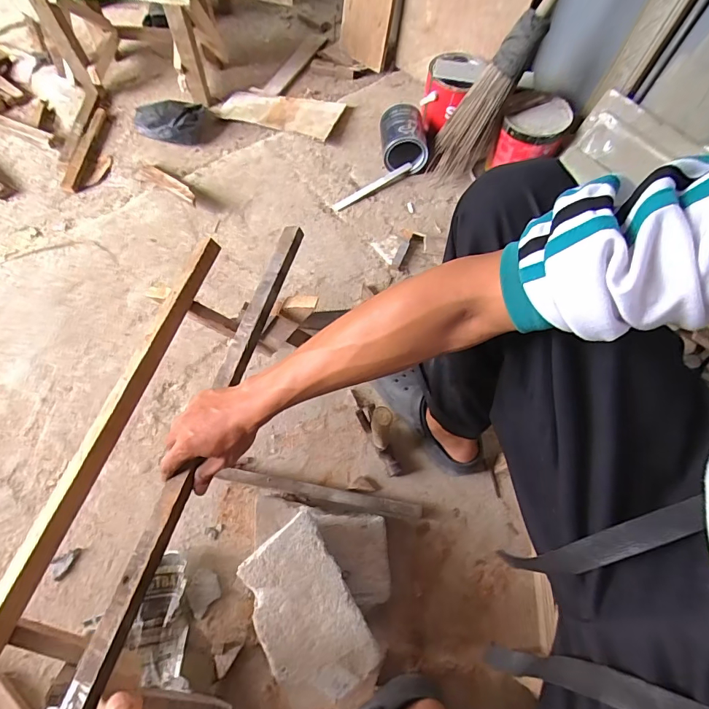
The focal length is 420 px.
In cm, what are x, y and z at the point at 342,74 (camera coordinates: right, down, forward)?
(-3.6, -83.3, 123.9)

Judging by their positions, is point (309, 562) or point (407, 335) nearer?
point (407, 335)

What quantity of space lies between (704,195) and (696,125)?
2.788 ft

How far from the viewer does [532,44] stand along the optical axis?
2.886 ft

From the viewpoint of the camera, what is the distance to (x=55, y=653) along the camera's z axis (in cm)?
50.9

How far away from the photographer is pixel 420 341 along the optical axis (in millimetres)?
359

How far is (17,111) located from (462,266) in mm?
1456

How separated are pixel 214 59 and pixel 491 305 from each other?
1.28 meters

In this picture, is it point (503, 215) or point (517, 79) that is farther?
point (517, 79)

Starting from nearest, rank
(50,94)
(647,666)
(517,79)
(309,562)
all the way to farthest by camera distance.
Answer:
(647,666)
(309,562)
(517,79)
(50,94)

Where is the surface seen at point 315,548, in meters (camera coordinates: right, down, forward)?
(-0.053, 0.262, 0.565)

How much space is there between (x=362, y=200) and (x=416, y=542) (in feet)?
2.51

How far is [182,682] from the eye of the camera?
57.9cm

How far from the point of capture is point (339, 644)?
1.713 feet

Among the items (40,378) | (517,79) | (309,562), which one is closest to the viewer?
(309,562)

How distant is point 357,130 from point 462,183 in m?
0.32

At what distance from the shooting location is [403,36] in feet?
4.00

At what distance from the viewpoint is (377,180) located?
103.3 centimetres

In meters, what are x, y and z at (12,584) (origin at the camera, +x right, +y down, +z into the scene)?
(-0.414, 0.279, 0.505)

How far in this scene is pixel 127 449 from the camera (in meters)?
0.74

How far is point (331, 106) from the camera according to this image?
1137 millimetres

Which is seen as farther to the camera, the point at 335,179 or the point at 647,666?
the point at 335,179

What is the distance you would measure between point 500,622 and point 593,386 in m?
0.49
